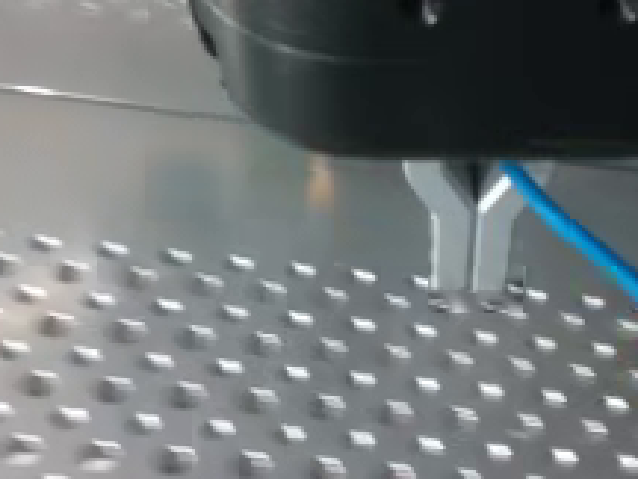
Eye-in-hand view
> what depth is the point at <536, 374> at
approx. 0.280 m
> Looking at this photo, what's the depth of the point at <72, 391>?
approx. 0.262 m
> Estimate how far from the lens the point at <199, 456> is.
approx. 0.253 m
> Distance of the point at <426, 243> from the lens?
approx. 0.311 m
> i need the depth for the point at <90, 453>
approx. 0.250 m
